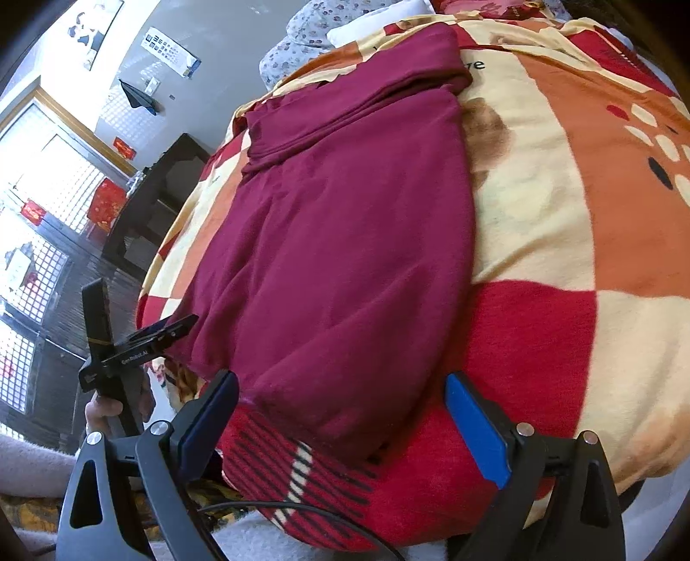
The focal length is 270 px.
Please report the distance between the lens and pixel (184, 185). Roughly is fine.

193 cm.

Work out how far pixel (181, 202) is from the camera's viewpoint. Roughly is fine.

213 cm.

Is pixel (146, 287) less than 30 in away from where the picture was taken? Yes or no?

Yes.

